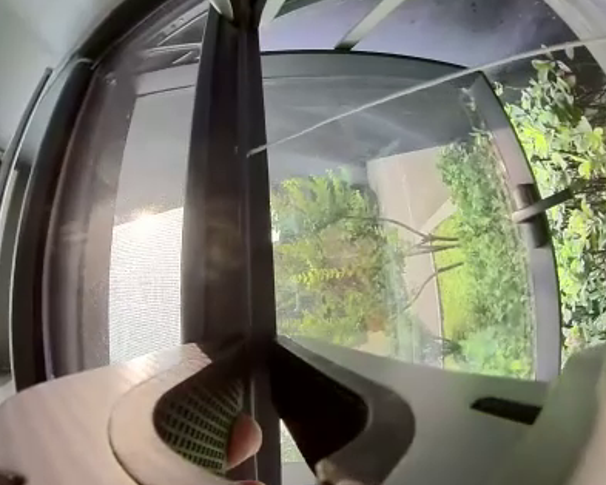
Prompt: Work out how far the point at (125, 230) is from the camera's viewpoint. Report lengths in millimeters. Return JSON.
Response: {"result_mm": 299}

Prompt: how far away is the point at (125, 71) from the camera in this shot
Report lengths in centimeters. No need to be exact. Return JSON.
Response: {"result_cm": 29}

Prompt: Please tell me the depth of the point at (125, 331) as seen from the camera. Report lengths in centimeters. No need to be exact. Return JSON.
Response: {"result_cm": 27}

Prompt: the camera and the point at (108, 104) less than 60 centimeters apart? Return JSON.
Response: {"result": true}

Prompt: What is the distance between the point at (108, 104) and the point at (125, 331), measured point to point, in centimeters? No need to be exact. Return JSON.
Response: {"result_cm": 40}

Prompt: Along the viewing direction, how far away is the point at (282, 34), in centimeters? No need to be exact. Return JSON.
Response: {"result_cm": 32}

